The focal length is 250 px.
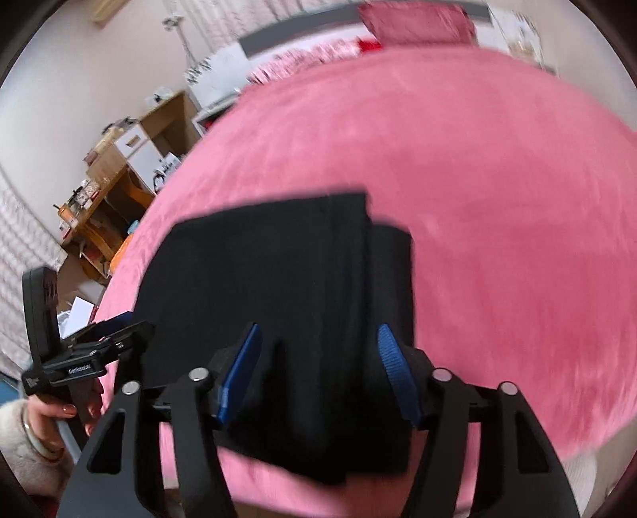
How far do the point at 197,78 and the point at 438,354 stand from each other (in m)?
2.175

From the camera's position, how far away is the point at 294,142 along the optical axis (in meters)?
0.391

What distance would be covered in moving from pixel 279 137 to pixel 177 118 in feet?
6.793

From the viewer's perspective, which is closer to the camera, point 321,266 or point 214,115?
point 321,266

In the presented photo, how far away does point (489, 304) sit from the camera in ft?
0.510

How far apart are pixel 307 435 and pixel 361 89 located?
673 mm

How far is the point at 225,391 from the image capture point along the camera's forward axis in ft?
0.214

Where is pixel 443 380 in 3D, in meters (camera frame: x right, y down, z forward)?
(0.040, 0.037, 0.065)

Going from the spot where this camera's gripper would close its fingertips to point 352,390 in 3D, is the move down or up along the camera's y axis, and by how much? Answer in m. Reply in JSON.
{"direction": "down", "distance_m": 0.029}

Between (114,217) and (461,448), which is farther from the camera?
(114,217)

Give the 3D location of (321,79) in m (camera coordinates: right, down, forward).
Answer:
(0.009, -0.679, 0.697)

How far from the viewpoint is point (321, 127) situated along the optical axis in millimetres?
398

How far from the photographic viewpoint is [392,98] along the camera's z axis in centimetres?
40.5

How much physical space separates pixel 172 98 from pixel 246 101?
1.265 metres

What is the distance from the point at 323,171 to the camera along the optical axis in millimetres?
310

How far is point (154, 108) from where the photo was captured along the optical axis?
126.5 centimetres

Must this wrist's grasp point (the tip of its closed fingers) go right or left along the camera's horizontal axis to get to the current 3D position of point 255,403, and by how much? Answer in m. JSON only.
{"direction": "left", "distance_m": 0.039}

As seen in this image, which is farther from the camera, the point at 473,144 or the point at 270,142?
the point at 270,142

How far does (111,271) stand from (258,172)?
3.296 ft

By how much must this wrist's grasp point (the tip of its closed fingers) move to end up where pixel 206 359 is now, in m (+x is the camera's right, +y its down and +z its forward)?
(-0.085, 0.032, 0.028)

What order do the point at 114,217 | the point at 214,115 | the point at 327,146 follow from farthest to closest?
the point at 214,115
the point at 114,217
the point at 327,146

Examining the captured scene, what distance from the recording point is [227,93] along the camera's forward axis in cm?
143.0

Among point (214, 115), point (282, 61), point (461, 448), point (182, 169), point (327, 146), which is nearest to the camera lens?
point (461, 448)

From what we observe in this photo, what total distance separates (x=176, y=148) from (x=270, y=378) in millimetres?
2571

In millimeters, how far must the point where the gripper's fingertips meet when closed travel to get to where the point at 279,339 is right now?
28

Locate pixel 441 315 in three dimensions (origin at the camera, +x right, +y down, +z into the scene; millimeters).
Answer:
(93, 37, 166)

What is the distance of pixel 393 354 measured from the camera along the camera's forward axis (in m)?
0.088
